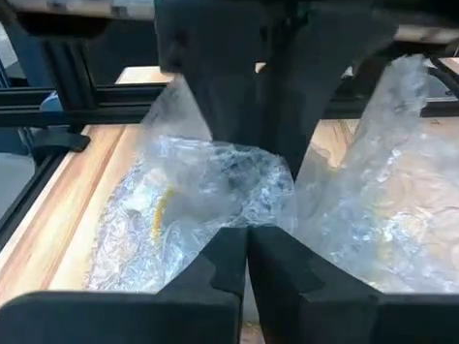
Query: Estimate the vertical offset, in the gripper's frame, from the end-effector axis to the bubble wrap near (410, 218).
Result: 2.5 inches down
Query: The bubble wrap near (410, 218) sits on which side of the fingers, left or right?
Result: right
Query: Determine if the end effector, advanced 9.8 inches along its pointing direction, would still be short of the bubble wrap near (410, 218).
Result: no
